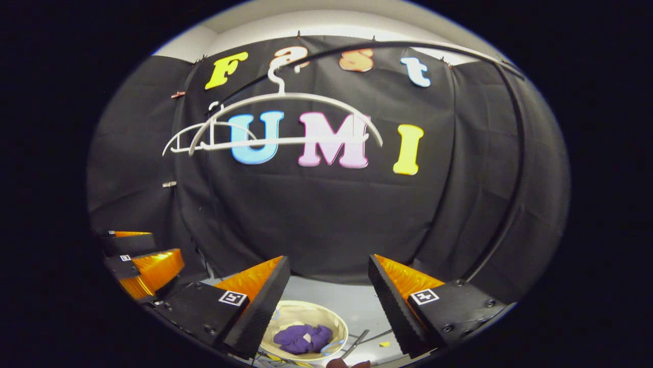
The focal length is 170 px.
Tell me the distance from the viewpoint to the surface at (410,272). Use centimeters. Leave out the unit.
9.9
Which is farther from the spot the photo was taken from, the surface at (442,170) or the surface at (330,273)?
surface at (330,273)
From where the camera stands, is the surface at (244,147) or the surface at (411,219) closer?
surface at (244,147)
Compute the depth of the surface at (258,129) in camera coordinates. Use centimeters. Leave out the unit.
72.7
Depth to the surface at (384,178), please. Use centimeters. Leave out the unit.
83.1
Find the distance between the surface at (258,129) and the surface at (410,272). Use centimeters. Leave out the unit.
85.6
